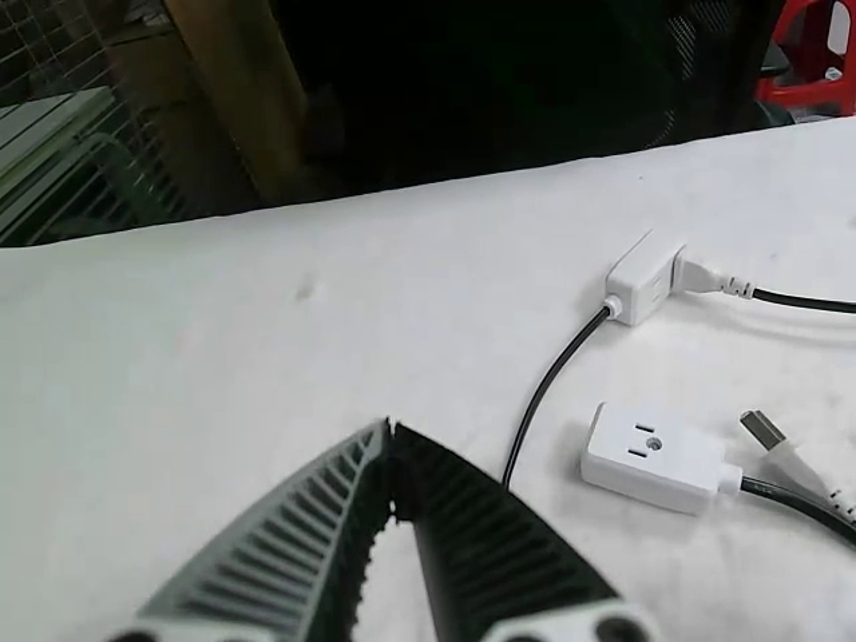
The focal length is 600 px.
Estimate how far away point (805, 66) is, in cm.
167.2
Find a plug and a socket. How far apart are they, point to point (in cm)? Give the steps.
Plug: pixel (775, 434), depth ≈ 22.8 cm
Socket: pixel (654, 456), depth ≈ 22.7 cm
Offset in the image plane ≈ 4.6 cm
Depth offset = 22.8 - 22.7 = 0.1 cm
Straight-line distance = √(offset in the image plane² + depth offset²) = √(4.6² + 0.1²) = 4.6 cm
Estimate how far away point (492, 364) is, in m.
0.305
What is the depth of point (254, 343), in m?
0.354
